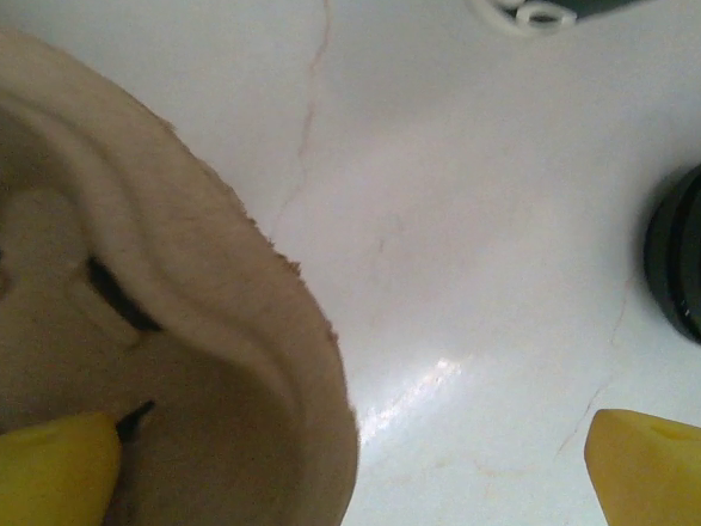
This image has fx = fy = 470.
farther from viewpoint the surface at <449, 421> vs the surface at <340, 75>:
surface at <449, 421>
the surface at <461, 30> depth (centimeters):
17.6
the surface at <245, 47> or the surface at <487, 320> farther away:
surface at <487, 320>
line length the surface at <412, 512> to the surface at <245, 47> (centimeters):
18.5
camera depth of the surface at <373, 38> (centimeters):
16.4
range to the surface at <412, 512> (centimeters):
19.0
